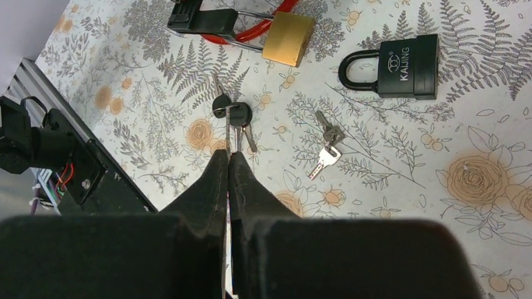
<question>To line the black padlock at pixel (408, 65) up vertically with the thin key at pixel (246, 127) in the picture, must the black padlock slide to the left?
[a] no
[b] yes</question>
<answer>b</answer>
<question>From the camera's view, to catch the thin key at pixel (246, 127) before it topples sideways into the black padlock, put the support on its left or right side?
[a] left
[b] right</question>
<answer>b</answer>
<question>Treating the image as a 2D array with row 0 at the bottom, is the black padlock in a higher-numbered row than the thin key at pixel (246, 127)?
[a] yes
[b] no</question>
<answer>a</answer>
